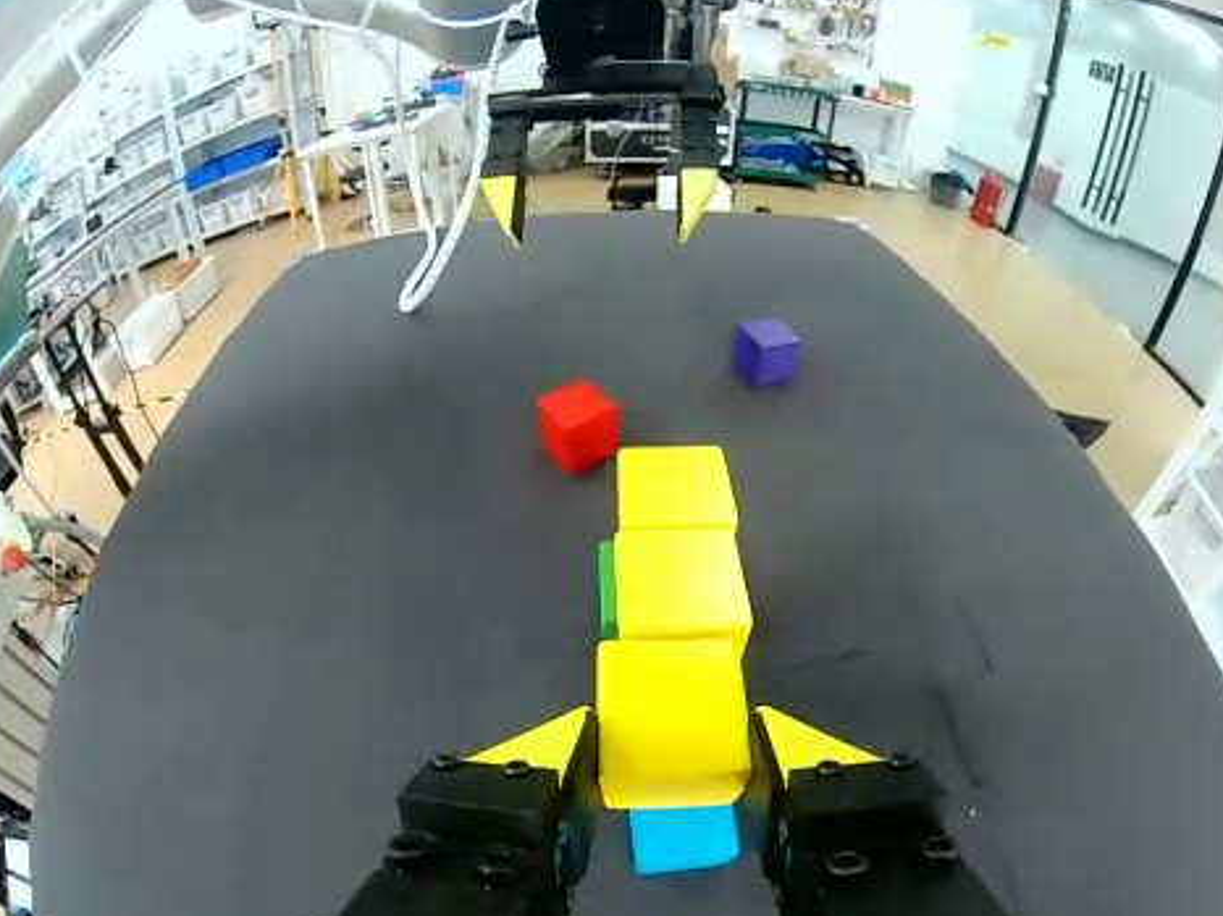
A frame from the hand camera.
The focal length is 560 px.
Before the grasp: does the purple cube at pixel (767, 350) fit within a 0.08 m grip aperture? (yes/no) Yes.
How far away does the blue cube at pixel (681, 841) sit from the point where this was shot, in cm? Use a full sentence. The camera is separated from the blue cube at pixel (681, 841) by 13.7 cm.
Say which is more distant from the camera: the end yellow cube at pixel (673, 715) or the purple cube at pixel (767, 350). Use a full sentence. Between the end yellow cube at pixel (673, 715) and the purple cube at pixel (767, 350), the one lying at greater depth is the purple cube.
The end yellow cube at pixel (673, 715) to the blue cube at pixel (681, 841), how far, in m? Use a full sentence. From the end yellow cube at pixel (673, 715) to the blue cube at pixel (681, 841) it is 0.064 m.
